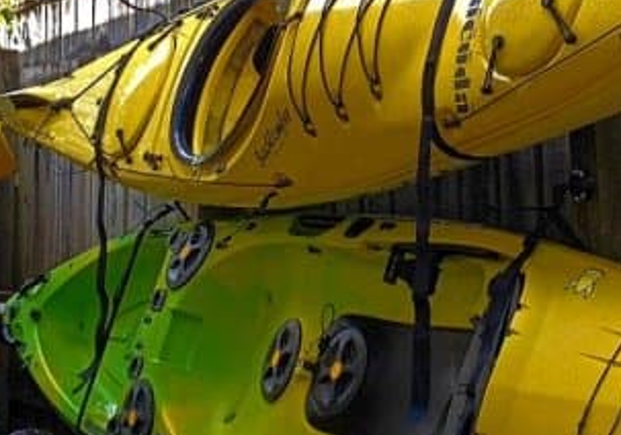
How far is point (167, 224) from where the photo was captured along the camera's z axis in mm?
5345

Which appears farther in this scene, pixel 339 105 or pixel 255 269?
pixel 255 269

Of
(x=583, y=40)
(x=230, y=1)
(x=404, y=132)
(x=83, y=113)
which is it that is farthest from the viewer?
(x=83, y=113)

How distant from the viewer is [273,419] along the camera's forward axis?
4.05 m

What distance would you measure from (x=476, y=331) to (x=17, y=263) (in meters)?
3.99

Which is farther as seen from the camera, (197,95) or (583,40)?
(197,95)

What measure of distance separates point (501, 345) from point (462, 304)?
0.40 m

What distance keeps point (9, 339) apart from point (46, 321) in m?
0.19

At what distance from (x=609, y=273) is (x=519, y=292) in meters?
0.22

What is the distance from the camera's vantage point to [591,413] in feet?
9.60

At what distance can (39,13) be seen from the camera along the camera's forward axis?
22.8ft

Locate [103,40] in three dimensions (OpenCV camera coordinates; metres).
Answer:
(-0.86, -0.74, 6.18)

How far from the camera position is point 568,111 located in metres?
2.99

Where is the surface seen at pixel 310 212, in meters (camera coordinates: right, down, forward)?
(0.00, -0.02, 4.43)

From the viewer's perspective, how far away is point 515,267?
130 inches

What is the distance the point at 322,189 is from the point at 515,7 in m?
1.07

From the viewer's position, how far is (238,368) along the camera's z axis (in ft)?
14.4

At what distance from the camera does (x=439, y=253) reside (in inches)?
143

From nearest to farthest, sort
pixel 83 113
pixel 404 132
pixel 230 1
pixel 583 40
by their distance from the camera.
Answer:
pixel 583 40 < pixel 404 132 < pixel 230 1 < pixel 83 113

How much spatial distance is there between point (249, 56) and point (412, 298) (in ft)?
3.50

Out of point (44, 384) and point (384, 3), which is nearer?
point (384, 3)

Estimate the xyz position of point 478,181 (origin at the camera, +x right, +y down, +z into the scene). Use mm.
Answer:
(467, -100, 4017)

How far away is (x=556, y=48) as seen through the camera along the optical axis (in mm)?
2896
